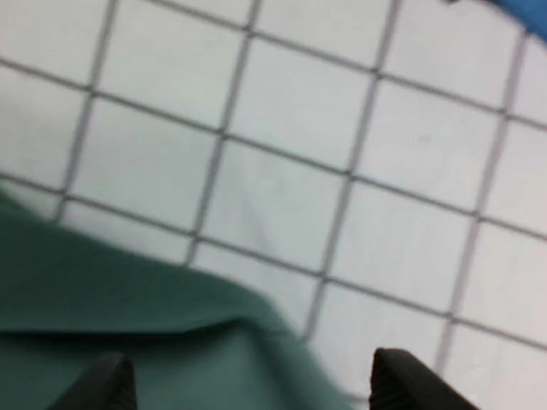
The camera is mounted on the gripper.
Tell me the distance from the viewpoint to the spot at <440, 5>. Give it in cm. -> 24.0cm
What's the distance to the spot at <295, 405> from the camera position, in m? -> 0.227m
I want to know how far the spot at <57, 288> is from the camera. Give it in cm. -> 21.0cm
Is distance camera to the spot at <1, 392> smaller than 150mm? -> nope
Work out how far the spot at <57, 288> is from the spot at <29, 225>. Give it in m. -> 0.023m
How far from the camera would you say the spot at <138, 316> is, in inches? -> 8.4in
